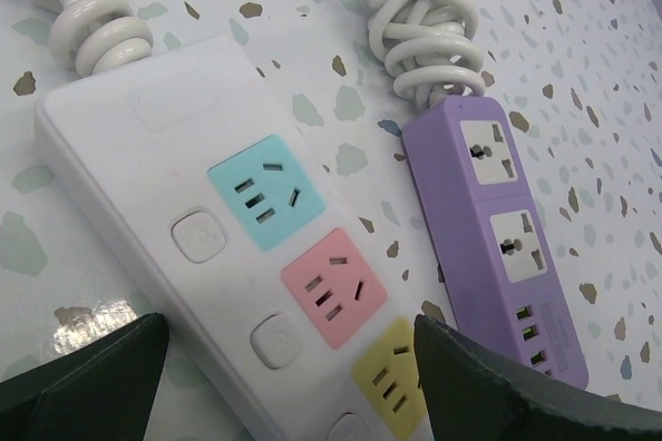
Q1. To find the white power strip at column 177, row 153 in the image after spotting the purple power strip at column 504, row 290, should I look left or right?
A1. left

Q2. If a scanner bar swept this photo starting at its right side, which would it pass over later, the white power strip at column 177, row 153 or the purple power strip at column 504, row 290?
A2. the white power strip

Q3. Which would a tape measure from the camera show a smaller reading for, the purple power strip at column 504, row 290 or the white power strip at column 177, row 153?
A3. the white power strip

